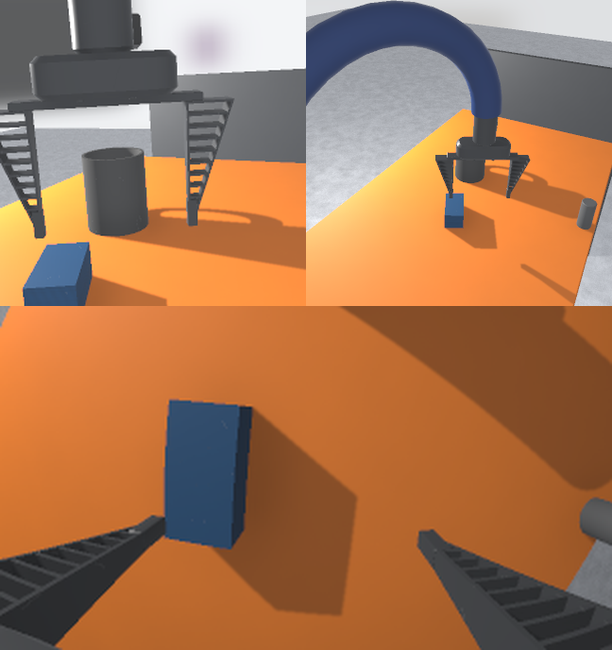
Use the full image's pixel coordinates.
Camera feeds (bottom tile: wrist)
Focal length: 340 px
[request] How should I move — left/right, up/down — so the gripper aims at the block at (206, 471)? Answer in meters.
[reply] 0.043 left, 0.020 up
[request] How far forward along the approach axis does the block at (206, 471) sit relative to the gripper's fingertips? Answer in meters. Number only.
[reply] 0.031
